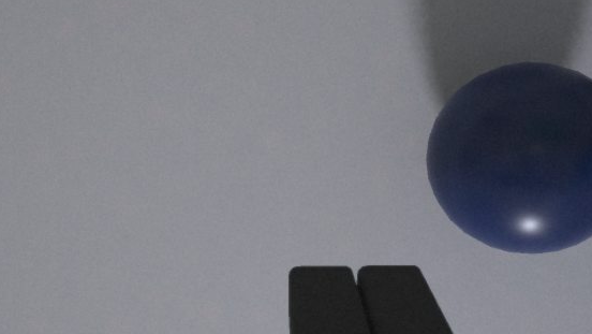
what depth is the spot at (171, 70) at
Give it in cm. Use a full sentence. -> From the viewpoint of this photo, the spot at (171, 70) is 17.9 centimetres away.
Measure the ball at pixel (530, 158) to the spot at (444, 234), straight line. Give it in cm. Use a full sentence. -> The vector from the ball at pixel (530, 158) to the spot at (444, 234) has a length of 6.8 centimetres.
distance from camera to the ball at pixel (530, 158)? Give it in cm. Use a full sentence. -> The camera is separated from the ball at pixel (530, 158) by 12.8 centimetres.
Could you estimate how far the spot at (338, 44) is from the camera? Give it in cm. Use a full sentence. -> In camera coordinates, the spot at (338, 44) has a depth of 17.3 centimetres.
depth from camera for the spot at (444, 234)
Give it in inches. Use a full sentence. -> The distance from the camera to the spot at (444, 234) is 7.5 inches.
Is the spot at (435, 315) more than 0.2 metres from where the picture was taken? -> no
